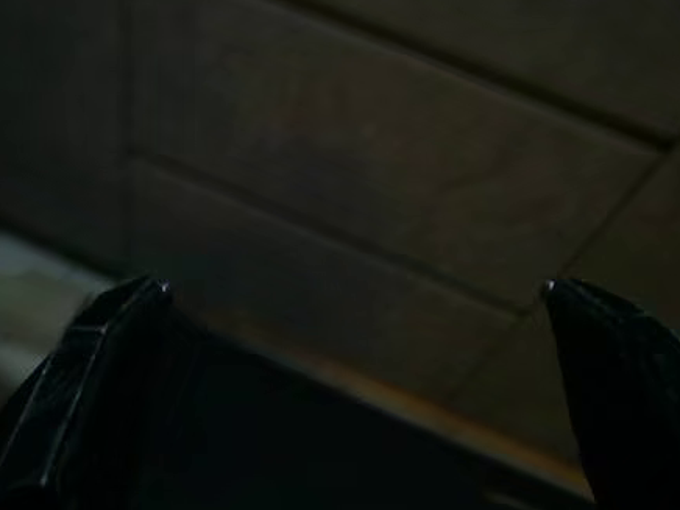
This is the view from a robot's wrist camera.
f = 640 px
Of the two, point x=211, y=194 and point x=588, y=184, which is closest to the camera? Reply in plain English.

Of the two, point x=211, y=194 and point x=588, y=184, the one nearest the camera is point x=588, y=184.

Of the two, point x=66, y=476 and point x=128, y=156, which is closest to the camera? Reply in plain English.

Of the two, point x=66, y=476 and point x=128, y=156, the one nearest the camera is point x=66, y=476.

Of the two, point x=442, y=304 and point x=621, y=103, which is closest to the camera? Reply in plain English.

Of the two, point x=442, y=304 and point x=621, y=103, the one nearest the camera is point x=621, y=103.

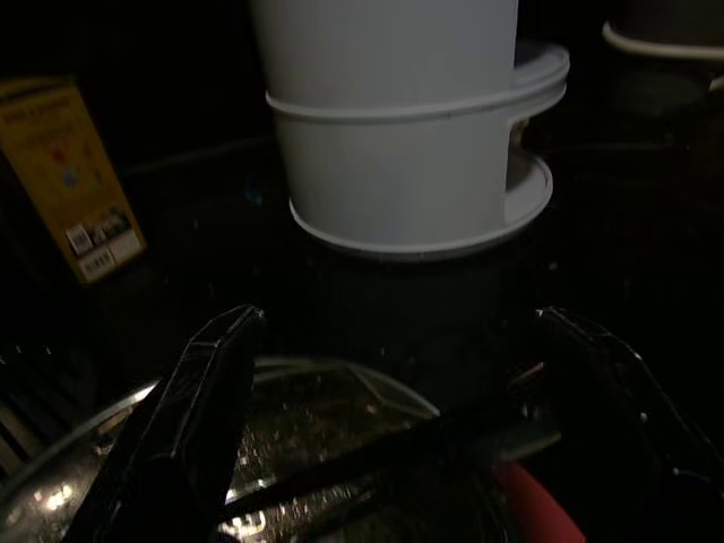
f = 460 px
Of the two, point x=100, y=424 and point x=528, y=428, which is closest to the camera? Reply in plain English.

Of the two, point x=100, y=424 and point x=528, y=428, the one nearest the camera is point x=528, y=428.

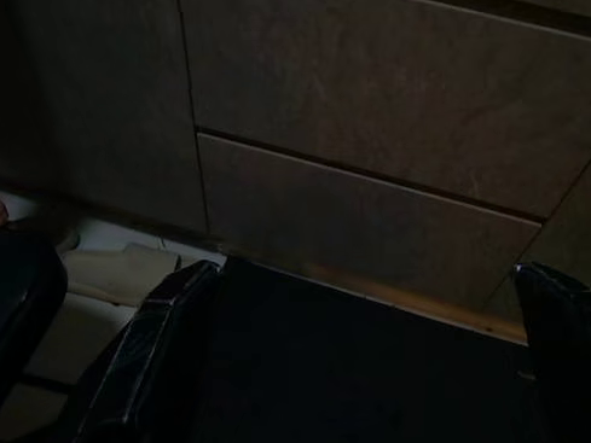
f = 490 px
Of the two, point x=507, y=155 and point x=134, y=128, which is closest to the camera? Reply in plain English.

Of the two, point x=507, y=155 and point x=134, y=128, the one nearest the camera is point x=507, y=155.

